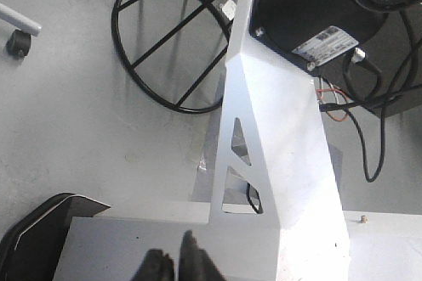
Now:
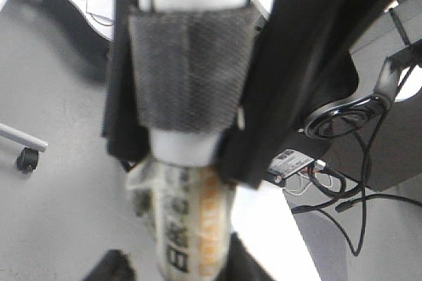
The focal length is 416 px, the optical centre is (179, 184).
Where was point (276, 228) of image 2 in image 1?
[299, 124]
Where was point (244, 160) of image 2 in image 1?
moved
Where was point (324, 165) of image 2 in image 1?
[363, 55]
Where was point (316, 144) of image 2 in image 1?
[363, 23]
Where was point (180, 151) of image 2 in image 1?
moved
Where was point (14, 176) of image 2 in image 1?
[3, 61]
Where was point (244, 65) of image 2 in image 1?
moved
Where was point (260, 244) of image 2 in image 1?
[279, 139]
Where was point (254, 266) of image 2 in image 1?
on the gripper
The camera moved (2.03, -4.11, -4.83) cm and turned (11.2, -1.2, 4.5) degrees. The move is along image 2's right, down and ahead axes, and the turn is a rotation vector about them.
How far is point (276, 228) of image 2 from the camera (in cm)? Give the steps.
In image 1: (299, 124)
Lens distortion: small
Without the rotation = (299, 124) rotated by (-11.2, 1.2, -4.5) degrees = (305, 196)
Shift in y = 196 - 228 = -32 px
Pixels from centre = 196 - 184 = 12 px
Depth = (focal length × move down - pixels from centre × move ahead) / shift = (416 × (-4.11) - 12 × (-4.83)) / (-32) = (-1709.76 - (-57.96)) / (-32) = -1651.8 / (-32) = 51.6 cm
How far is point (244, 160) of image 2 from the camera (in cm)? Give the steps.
In image 1: it moved, so can't triangulate
Depth by eye ≈ 8.6 cm
